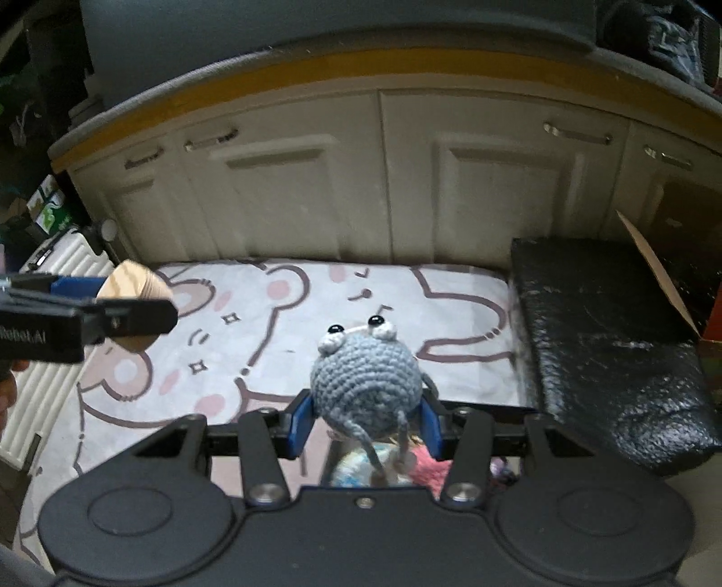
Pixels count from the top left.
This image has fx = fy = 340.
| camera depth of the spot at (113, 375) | 45.3cm |
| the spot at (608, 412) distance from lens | 26.4cm |
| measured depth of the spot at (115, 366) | 46.7cm |
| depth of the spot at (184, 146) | 45.1cm |
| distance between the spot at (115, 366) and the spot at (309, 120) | 51.8cm |
